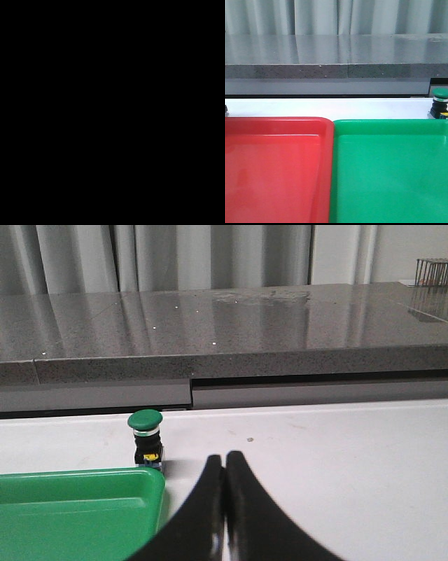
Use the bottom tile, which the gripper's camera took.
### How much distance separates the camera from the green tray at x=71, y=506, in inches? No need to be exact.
Close to 15 in.

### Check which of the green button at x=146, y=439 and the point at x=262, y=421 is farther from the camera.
The point at x=262, y=421 sits farther back.

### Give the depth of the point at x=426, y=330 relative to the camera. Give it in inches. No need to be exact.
Estimated at 23 in.

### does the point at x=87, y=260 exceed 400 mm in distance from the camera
yes

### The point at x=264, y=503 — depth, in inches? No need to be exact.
The camera is 3 in from the point at x=264, y=503.

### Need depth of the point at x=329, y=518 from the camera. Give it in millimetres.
The camera is 347 mm from the point at x=329, y=518.

